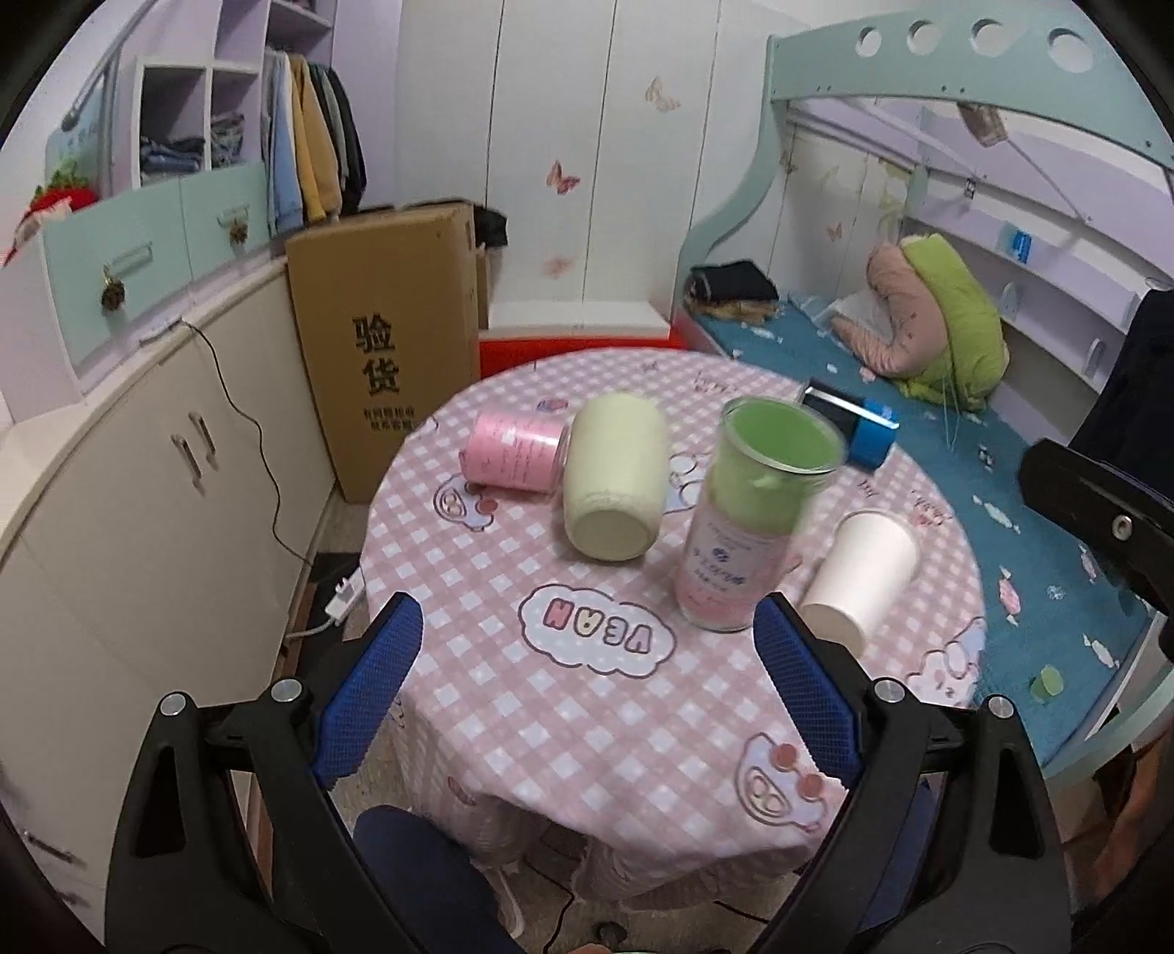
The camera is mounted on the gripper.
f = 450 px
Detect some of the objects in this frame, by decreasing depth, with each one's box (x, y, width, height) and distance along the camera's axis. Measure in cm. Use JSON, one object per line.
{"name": "folded black cloth", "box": [686, 260, 93, 45], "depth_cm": 149.7}
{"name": "white power strip", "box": [326, 569, 39, 56], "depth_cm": 100.2}
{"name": "brown cardboard box", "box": [286, 205, 194, 298], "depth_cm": 93.5}
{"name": "yellow jacket", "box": [289, 54, 53, 169], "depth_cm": 84.1}
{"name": "blue and black can", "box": [801, 379, 99, 93], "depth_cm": 38.6}
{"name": "pink cup", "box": [461, 409, 108, 85], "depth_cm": 32.6}
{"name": "white paper cup", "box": [800, 509, 120, 150], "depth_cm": 24.2}
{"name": "green transparent plastic cup", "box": [674, 397, 173, 235], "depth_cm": 22.3}
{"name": "pale green cup", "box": [707, 396, 140, 141], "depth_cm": 22.3}

